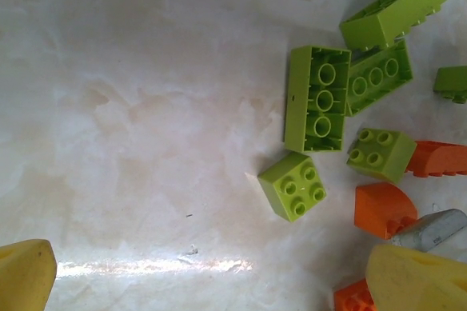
To reach the small green brick seen at (291, 184), the long green brick seen at (382, 72) would have to move horizontally in the image, toward the left.
Decreasing the gripper's distance from the small green lego seen at (318, 69) requires a lateral move to the right.
Vertical direction in the photo, the long green brick seen at (382, 72) to the small green brick seen at (291, 184): down.
The vertical direction in the picture that takes the small green brick seen at (291, 184) to the small green lego seen at (318, 69) is up.
